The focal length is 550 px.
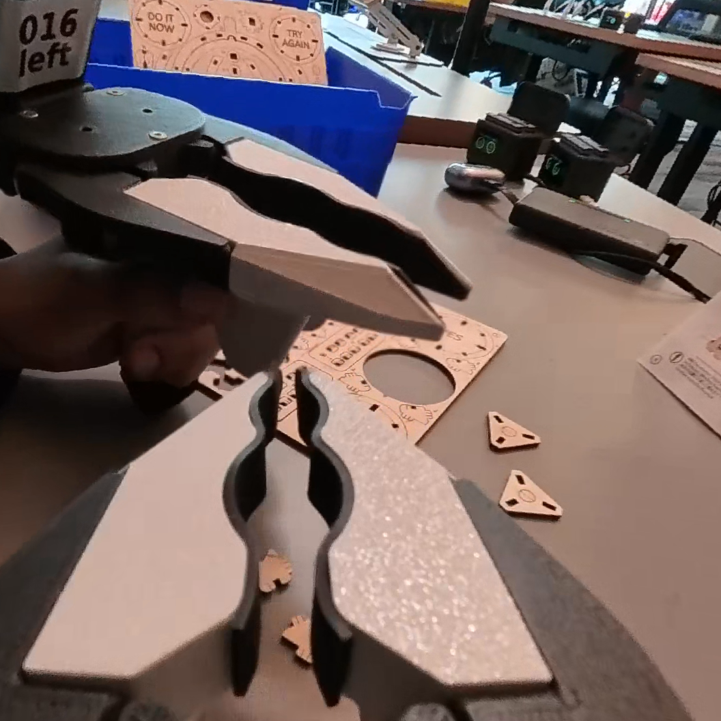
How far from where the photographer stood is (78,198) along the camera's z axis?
15.3cm

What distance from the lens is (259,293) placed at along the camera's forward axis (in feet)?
0.525

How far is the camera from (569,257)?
53.4 centimetres

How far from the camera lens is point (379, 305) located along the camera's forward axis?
6.35 inches

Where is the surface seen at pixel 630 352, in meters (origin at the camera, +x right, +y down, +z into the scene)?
(0.178, -0.001, 0.408)

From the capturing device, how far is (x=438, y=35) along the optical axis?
416.8cm

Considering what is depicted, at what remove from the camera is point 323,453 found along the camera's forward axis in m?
0.100

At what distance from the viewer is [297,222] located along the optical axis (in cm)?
20.0

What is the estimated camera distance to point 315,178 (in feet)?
0.654

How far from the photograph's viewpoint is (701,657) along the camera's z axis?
0.698ft

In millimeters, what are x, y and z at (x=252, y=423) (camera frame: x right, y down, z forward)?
(-22, 13, 106)

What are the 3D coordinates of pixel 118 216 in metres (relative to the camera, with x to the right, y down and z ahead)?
(-0.069, -0.039, 0.151)
